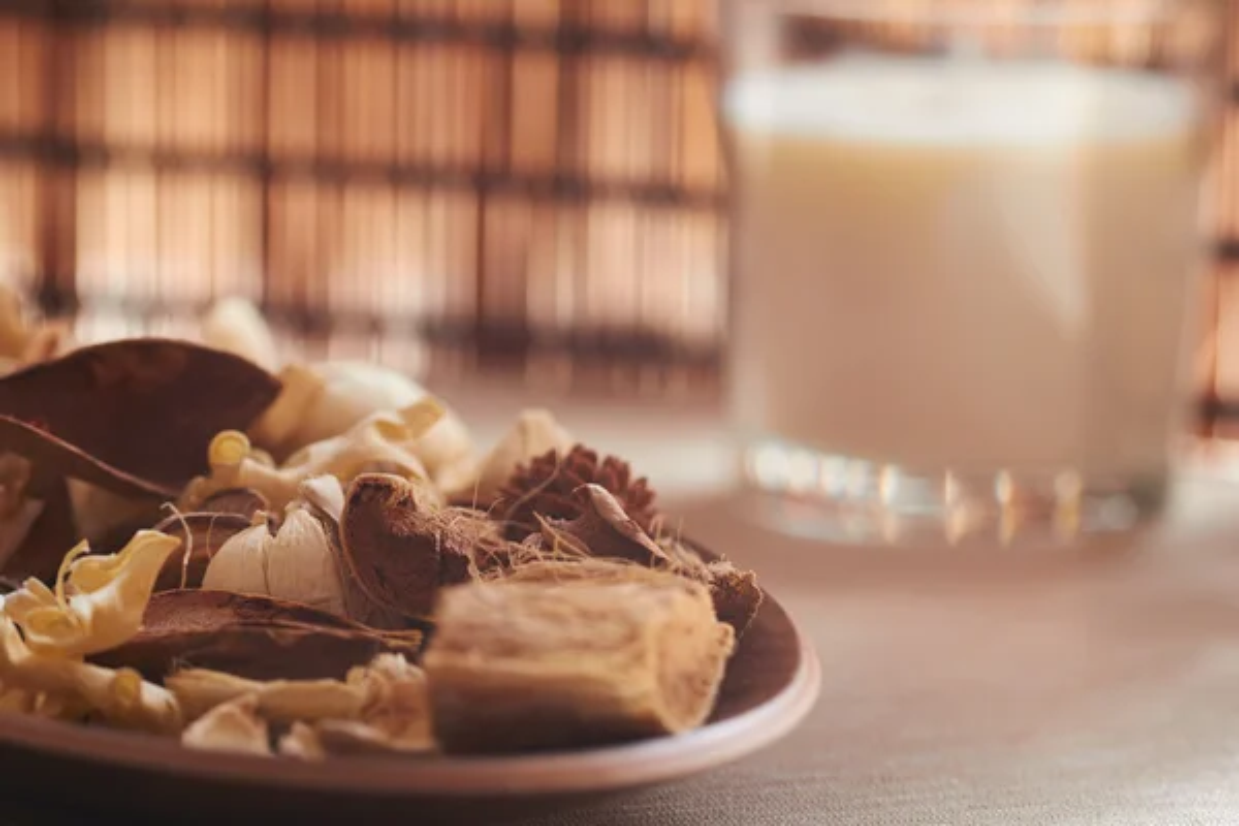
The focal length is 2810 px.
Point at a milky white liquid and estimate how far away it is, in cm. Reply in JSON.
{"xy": [963, 261], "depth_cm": 47.1}
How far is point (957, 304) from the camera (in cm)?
47.3
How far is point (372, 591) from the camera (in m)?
0.266
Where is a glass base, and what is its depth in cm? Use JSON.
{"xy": [936, 502], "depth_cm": 47.1}
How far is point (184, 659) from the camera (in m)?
0.256
